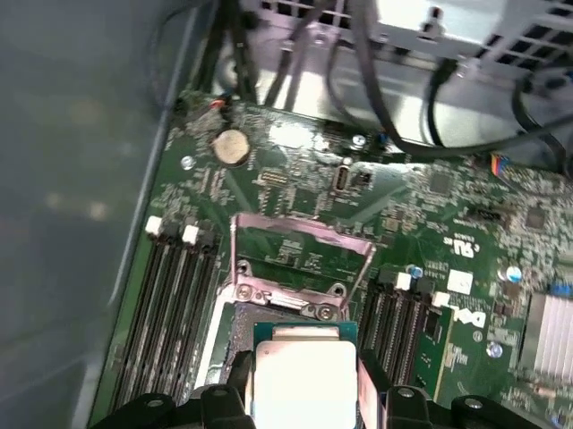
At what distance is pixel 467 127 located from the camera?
22.4 centimetres

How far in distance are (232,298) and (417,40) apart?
0.152 metres

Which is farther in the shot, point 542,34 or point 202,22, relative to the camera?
point 202,22

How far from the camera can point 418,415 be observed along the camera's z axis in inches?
3.69

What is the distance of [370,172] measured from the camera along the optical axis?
8.15 inches

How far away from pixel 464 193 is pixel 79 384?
24.0 centimetres

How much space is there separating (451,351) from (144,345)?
174 mm

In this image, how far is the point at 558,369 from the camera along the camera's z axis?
19.0 cm

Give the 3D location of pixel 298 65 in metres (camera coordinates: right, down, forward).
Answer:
(0.009, -0.100, 0.230)

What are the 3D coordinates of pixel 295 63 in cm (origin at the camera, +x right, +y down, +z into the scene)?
(0.6, -10.2, 23.0)

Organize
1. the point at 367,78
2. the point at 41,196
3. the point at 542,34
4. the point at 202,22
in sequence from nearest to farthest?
1. the point at 41,196
2. the point at 367,78
3. the point at 542,34
4. the point at 202,22

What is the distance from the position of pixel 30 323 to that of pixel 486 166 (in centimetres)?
24.0

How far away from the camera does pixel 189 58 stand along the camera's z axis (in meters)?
0.219

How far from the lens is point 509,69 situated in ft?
0.723

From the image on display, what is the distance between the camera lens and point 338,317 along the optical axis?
0.193 meters

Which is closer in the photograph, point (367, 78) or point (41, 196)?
point (41, 196)

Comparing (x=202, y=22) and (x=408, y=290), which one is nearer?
(x=408, y=290)

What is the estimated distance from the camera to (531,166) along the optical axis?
221mm

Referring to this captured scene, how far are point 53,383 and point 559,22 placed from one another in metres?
0.302

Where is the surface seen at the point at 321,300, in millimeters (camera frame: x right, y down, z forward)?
(20, 46, 199)

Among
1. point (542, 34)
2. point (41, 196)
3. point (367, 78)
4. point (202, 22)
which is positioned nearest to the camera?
point (41, 196)

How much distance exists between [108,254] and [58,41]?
4.05 inches

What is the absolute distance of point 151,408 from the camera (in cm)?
9.8
